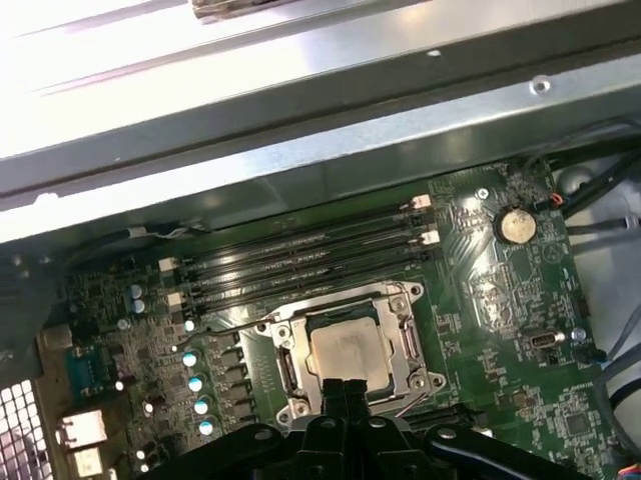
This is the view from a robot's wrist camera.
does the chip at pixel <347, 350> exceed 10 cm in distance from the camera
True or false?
true

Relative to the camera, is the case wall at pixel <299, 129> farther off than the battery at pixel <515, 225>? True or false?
false

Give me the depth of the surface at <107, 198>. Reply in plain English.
The distance between the lens and the surface at <107, 198> is 9.1 cm.

